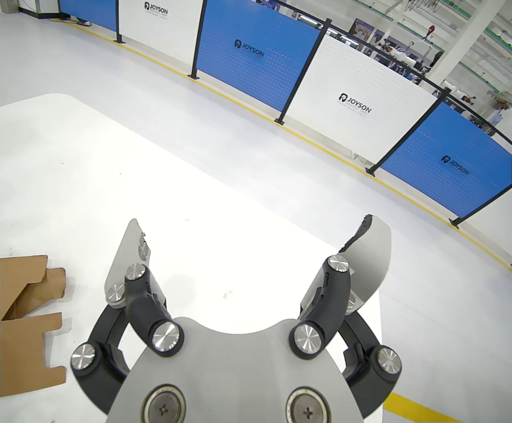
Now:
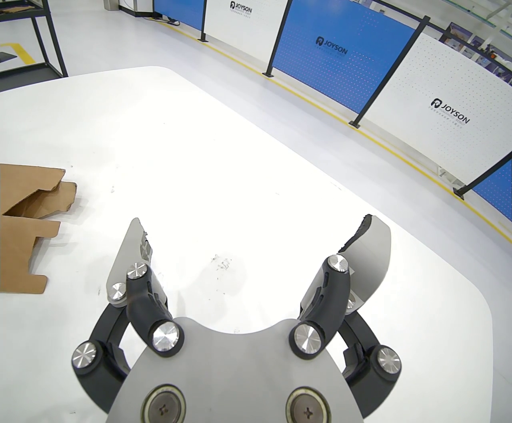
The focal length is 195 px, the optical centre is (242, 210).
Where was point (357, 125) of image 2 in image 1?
[281, 122]
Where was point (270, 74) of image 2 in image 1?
[196, 76]
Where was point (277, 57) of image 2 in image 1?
[199, 59]
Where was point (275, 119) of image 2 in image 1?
[204, 122]
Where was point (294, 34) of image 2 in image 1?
[213, 36]
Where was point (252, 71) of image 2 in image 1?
[176, 73]
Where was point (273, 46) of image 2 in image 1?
[194, 48]
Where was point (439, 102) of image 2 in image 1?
[345, 97]
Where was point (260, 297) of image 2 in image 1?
hidden
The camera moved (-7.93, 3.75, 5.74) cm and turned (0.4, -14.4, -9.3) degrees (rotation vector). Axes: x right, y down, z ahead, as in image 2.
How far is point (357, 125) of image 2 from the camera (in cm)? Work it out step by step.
Same point in image 1: (281, 122)
Lens distortion: too large to triangulate
Depth by eye ~ 235.6 cm
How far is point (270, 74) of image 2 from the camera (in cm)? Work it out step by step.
Same point in image 1: (196, 76)
Lens distortion: too large to triangulate
Depth by eye ~ 273.2 cm
